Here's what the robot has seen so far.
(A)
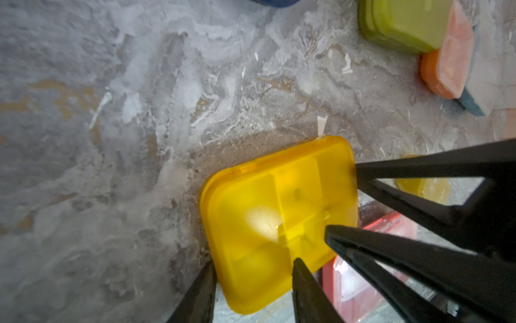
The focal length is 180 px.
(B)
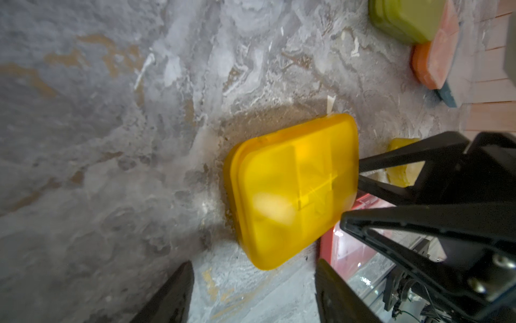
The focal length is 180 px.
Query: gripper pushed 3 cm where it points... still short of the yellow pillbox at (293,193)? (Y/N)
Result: N
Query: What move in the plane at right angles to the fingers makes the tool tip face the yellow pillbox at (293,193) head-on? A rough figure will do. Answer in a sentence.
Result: Depth aside, aligning with the yellow pillbox at (293,193) needs a move of 2 cm to the right and 3 cm up.
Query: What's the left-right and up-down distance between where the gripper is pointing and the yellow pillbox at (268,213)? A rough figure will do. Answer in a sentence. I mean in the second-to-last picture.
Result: Aligning the claw with the yellow pillbox at (268,213) in the end effector's frame takes 1 cm to the right and 3 cm up.
